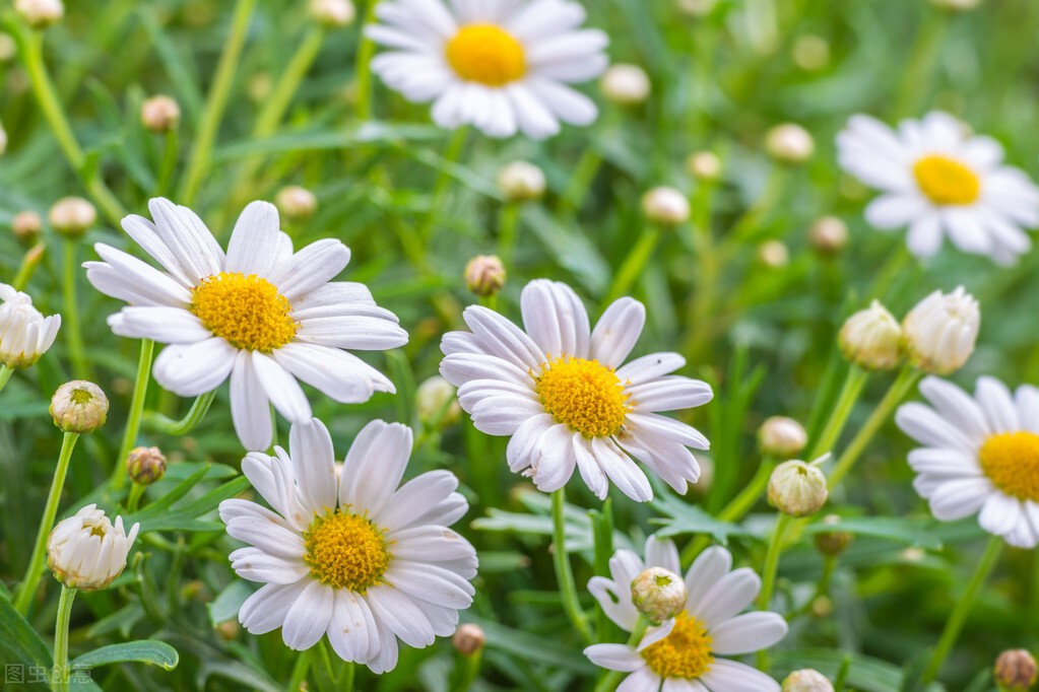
How far is the yellow pollen disc at column 244, row 312 from me, looking through this camera? Give it in cm. Reply in plain English. Depth: 18.0 centimeters.
Estimate the partially open bud at column 88, row 549's real width, not how big it looks in the image. Give it in cm. Reply in plain English. Looks like 1.1 centimeters.
Give an estimate of the overall length of the yellow pollen disc at column 244, row 312. Give it in cm. Reply in plain English. I'd guess 1.3 centimeters.
